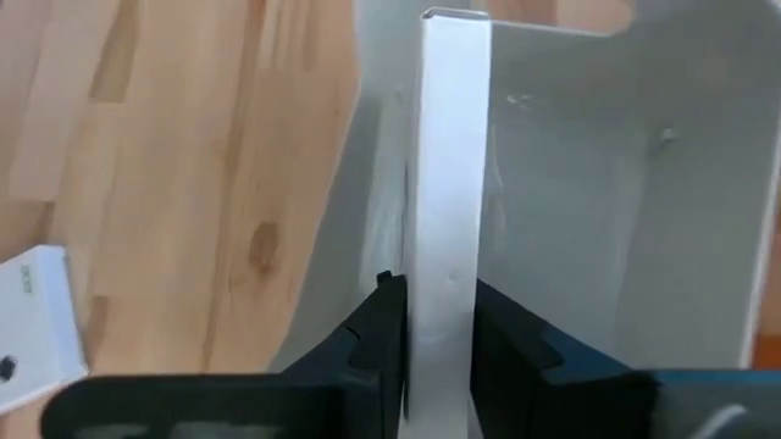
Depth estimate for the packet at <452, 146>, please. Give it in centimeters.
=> About 7.7 centimetres.
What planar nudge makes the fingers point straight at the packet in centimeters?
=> Right: 0.0 centimetres / up: 4.2 centimetres.
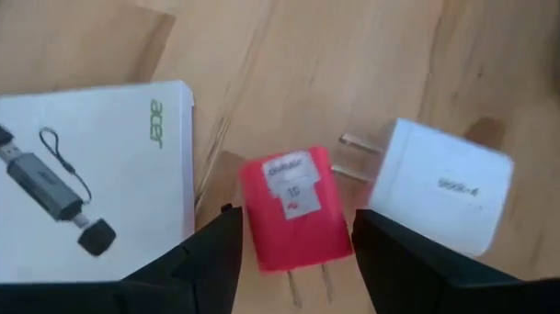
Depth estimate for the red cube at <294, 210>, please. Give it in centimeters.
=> About 10.2 centimetres.
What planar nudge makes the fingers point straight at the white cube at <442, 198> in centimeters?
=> Right: 4.9 centimetres / up: 0.9 centimetres.
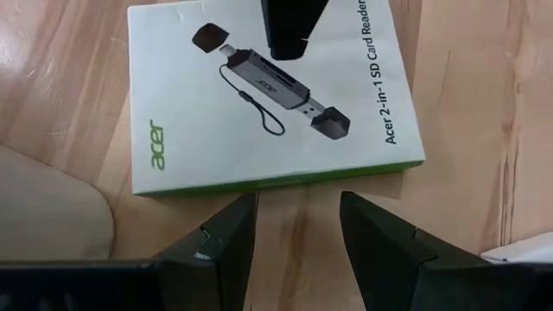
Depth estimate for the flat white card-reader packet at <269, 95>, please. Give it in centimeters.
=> About 12.3 centimetres.
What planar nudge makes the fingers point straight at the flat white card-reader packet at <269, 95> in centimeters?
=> Left: 1.4 centimetres / up: 3.9 centimetres.
